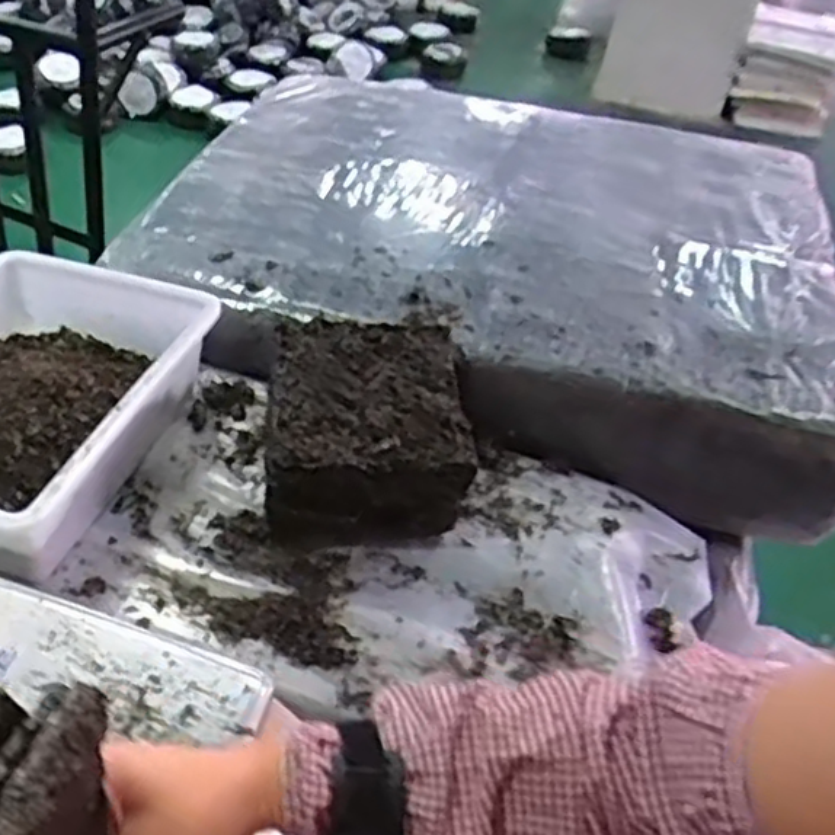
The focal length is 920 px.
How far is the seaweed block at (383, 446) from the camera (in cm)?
89.4
